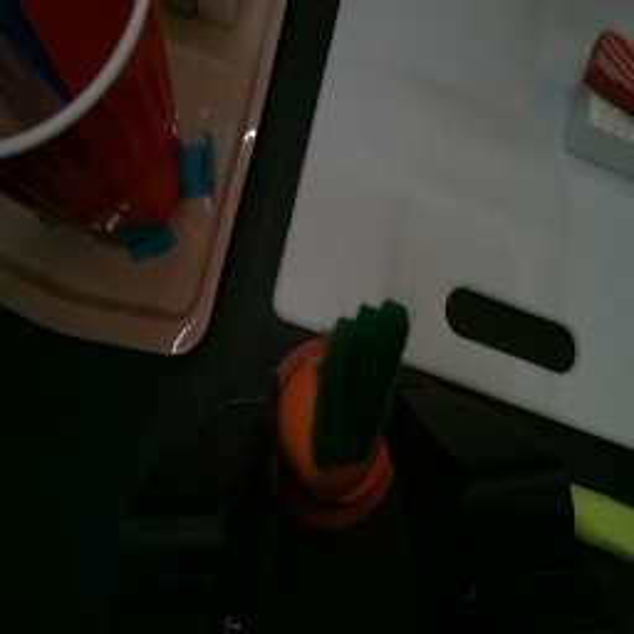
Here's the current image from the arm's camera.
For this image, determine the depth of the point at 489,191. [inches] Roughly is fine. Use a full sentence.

The range from the camera to the point at 489,191 is 9 inches.

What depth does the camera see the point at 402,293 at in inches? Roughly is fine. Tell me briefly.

The point at 402,293 is at a depth of 9 inches.

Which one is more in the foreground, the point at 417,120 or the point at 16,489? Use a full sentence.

Weighing the point at 417,120 against the point at 16,489 for camera distance, the nearer is the point at 16,489.

